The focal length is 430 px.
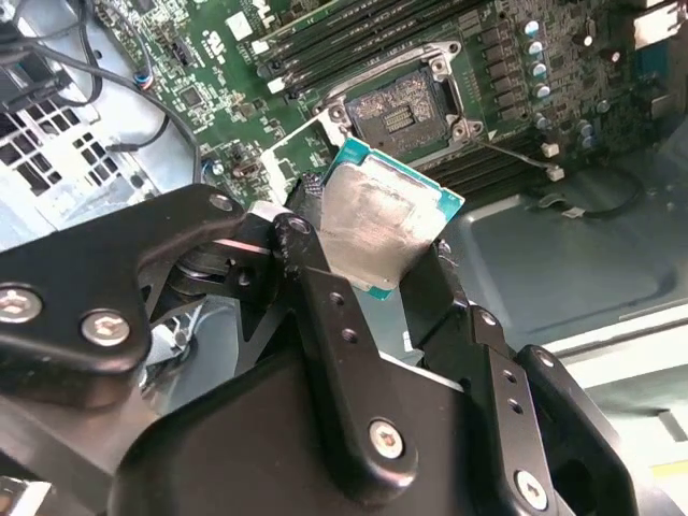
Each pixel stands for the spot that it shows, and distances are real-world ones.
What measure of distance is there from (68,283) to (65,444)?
2.3 cm

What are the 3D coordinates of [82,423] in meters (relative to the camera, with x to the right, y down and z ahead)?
(-0.035, 0.022, 0.057)

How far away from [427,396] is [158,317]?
5.9cm

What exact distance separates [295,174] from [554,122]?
18.5 cm

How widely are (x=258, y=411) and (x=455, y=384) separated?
4.9cm

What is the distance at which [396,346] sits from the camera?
10.30 inches

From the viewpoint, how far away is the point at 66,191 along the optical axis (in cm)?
26.7

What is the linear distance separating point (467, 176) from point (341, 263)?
0.20 meters

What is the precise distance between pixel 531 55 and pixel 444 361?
0.24m

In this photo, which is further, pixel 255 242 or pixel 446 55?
pixel 446 55

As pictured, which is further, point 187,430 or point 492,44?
point 492,44

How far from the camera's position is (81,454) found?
0.176 feet

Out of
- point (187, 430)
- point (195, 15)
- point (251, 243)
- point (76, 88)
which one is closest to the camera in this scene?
point (187, 430)

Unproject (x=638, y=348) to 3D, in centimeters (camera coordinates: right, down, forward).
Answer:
(14.5, 4.5, 20.6)

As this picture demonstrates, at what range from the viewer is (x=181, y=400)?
31.1cm

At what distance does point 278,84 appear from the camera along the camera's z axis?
0.26m

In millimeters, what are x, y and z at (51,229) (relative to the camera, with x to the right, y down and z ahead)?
(-174, -16, 253)

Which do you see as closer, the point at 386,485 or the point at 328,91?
the point at 386,485

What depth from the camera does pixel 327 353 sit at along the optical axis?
0.07 m

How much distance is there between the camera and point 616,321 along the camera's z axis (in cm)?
20.1

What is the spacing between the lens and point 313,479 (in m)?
0.06

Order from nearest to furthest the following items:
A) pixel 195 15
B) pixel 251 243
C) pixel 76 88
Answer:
1. pixel 251 243
2. pixel 195 15
3. pixel 76 88

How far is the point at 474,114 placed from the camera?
0.949 feet
